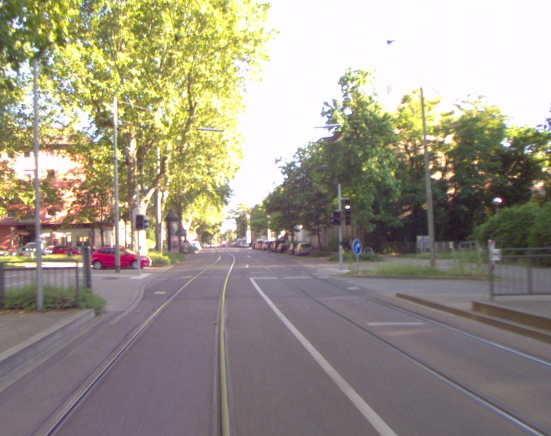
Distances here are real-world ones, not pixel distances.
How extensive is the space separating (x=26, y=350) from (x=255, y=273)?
18.2 meters

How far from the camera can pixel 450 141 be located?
51496mm

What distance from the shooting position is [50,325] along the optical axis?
7.45 meters

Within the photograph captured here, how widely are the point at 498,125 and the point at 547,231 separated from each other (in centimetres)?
2437

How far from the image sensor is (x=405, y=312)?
10.8 meters

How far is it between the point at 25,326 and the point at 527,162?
51179mm

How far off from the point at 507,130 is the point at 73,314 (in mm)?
43022

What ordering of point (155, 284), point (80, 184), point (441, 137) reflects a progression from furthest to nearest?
point (80, 184)
point (441, 137)
point (155, 284)

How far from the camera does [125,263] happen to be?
29171 mm

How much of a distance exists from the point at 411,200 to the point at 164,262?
83.4 feet

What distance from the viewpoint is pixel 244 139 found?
1358 inches

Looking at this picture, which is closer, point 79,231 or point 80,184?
point 80,184

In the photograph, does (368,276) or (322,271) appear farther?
(322,271)

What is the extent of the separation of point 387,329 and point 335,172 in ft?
92.4

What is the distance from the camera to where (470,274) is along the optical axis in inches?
676

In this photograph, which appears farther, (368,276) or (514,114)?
(514,114)

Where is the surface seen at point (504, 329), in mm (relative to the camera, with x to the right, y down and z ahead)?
(3627, 1848, 8244)

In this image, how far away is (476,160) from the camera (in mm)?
43424

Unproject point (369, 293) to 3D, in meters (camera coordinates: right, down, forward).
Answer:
(2.62, 2.27, 14.34)

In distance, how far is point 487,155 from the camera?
50.7 meters

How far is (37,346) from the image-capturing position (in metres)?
5.81

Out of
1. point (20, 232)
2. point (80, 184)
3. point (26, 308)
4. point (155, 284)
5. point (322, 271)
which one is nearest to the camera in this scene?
point (26, 308)

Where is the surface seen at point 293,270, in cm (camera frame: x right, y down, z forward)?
(67, 287, 2542)
